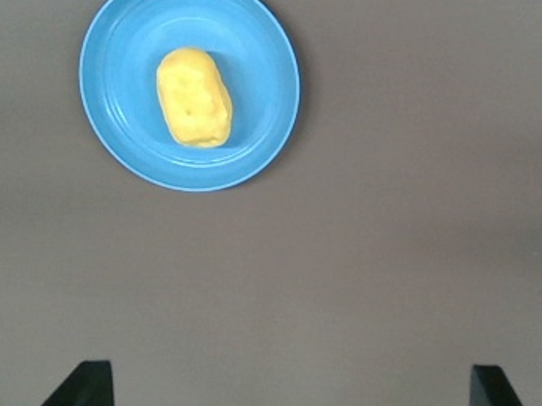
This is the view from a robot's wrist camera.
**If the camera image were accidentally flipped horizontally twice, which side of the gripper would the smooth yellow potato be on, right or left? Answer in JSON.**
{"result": "left"}

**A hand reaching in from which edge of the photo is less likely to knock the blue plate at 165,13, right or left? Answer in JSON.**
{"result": "right"}

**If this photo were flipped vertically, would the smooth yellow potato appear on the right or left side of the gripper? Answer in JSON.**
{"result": "left"}

